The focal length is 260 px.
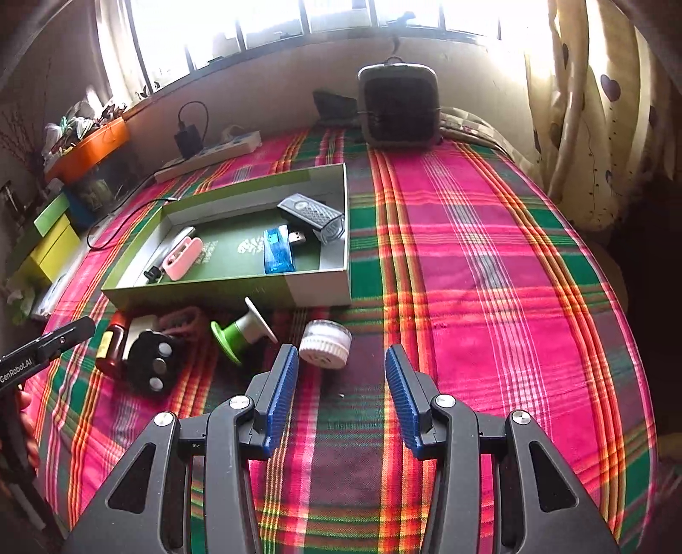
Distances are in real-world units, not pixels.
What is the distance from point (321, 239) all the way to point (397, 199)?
0.328ft

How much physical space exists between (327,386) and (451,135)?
1.421 ft

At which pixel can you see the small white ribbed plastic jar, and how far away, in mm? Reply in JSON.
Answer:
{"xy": [324, 341], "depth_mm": 136}

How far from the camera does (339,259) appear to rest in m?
0.206

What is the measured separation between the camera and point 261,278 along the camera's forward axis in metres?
0.157

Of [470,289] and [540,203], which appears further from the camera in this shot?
[540,203]

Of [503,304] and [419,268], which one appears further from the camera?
[419,268]

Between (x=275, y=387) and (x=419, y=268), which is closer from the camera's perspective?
(x=275, y=387)

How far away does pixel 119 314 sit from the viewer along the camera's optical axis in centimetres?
17.2

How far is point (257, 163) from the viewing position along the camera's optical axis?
0.390 m

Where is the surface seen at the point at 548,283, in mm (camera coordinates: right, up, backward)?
(168, 2, -161)

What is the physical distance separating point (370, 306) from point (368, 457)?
0.097 metres

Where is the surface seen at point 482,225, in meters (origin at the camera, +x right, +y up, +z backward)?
(0.133, 0.057, -0.214)

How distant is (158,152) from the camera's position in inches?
20.08

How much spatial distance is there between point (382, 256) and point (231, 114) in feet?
1.732

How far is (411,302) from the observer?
17.2 centimetres

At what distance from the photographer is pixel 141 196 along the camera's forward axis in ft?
1.450

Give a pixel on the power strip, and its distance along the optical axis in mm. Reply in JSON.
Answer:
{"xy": [209, 151], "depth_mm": 441}

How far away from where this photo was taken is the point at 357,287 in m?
0.188
